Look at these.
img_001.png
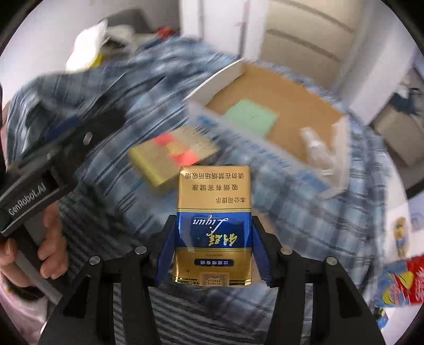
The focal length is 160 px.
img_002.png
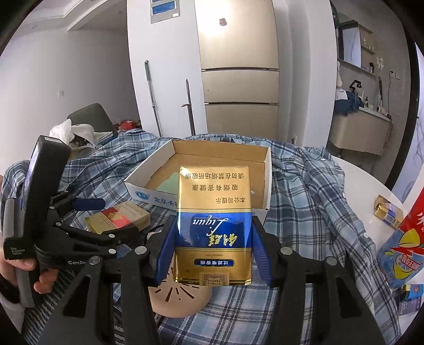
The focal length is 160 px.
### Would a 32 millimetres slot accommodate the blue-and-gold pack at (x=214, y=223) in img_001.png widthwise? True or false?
false

